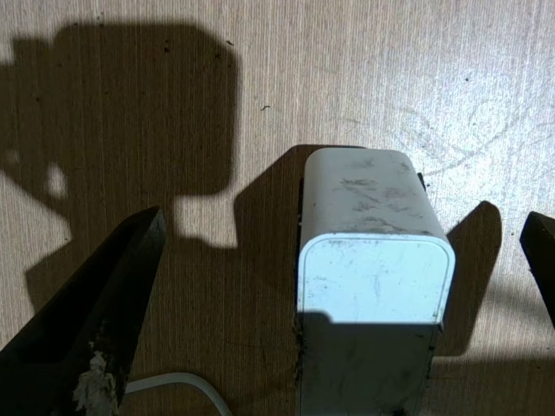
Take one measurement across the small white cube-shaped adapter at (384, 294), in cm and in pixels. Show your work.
True span ~ 2.7 cm
Opposite edges: (297, 290), (446, 297)
Apparent span = sqrt((446 - 297)**2 + (297 - 290)**2) = 149 px
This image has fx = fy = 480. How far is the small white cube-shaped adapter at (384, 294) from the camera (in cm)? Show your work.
Depth = focal length * true span / apparent span = 480 * 2.7 / 149 = 8.7 cm
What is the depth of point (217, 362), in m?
0.149
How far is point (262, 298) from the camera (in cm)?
14.3
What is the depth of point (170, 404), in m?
0.152
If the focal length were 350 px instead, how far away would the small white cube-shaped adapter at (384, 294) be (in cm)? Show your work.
Depth = focal length * true span / apparent span = 350 * 2.7 / 149 = 6.3 cm
